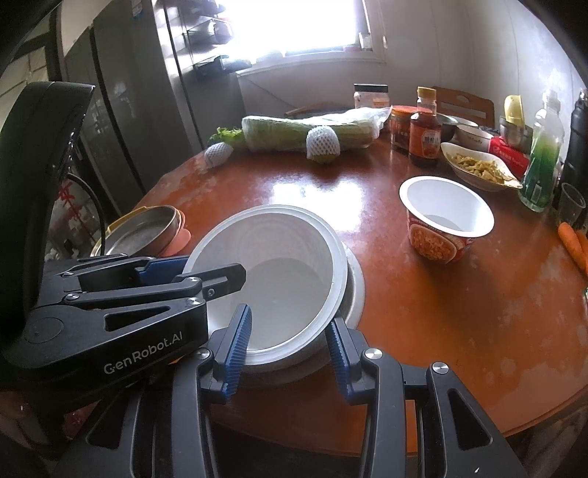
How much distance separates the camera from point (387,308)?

about 17.7 centimeters

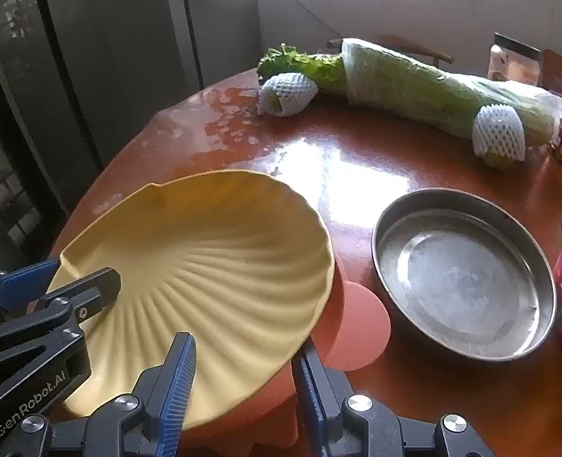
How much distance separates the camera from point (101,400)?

about 9.7 centimeters

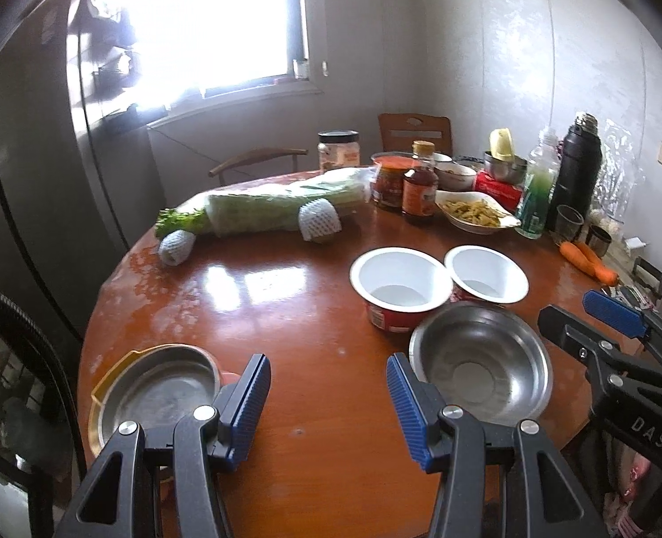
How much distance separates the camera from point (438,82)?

about 115.8 centimeters

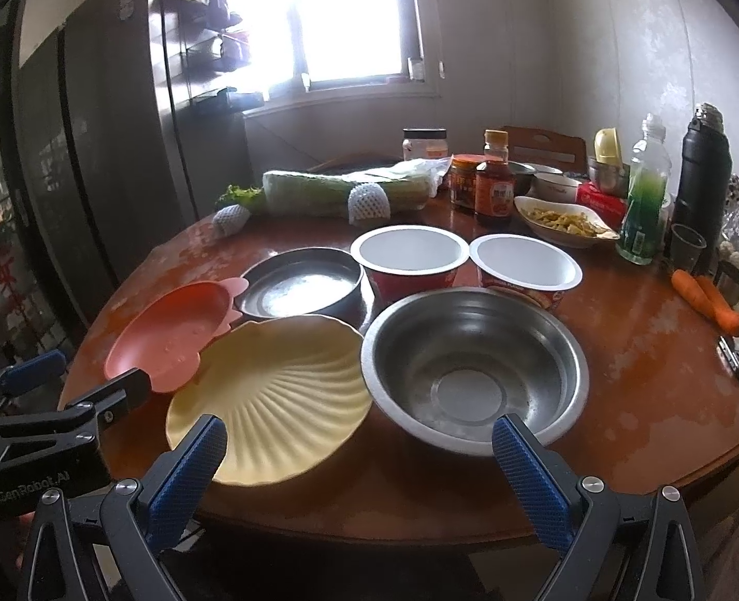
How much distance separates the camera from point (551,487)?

about 6.3 centimeters

